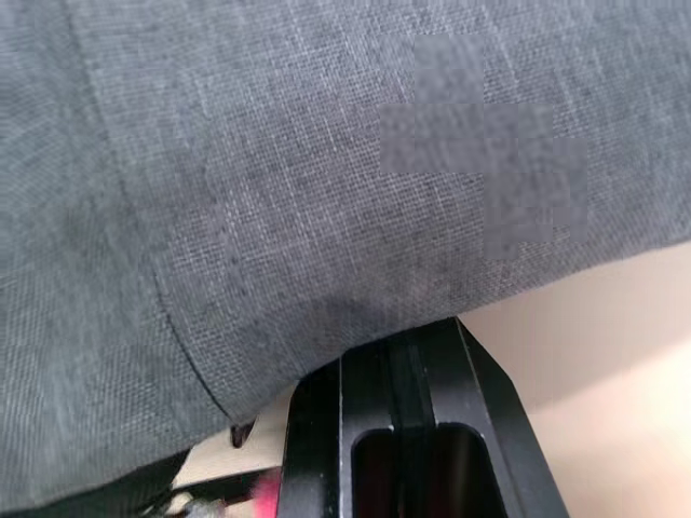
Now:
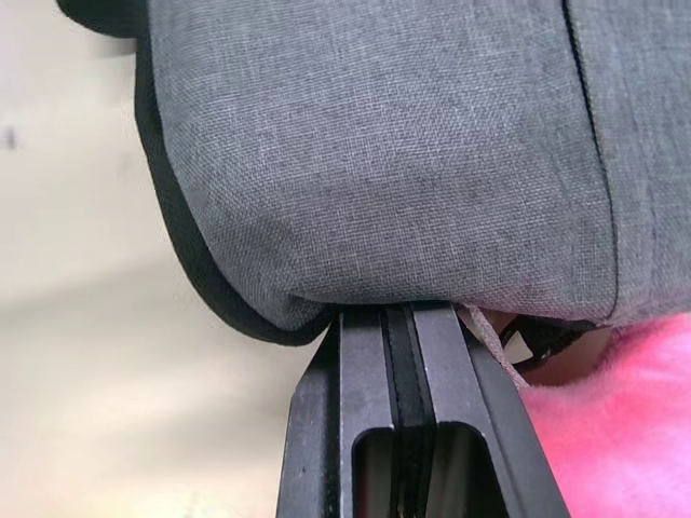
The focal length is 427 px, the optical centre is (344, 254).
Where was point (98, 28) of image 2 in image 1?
out of view
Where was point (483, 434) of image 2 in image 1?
on the gripper
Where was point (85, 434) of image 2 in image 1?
out of view
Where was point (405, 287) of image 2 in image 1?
moved
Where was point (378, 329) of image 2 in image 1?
moved
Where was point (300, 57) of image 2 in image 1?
out of view
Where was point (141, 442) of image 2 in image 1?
out of view
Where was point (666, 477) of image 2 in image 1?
out of view
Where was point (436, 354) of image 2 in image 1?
moved
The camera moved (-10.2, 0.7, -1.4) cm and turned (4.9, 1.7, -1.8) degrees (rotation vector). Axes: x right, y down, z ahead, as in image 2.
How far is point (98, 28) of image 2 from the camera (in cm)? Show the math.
In image 1: out of view, so can't triangulate
Estimated depth ~ 14.3 cm
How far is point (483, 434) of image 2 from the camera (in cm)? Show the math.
In image 1: it moves with the camera, so can't triangulate
Estimated depth ~ 5.7 cm
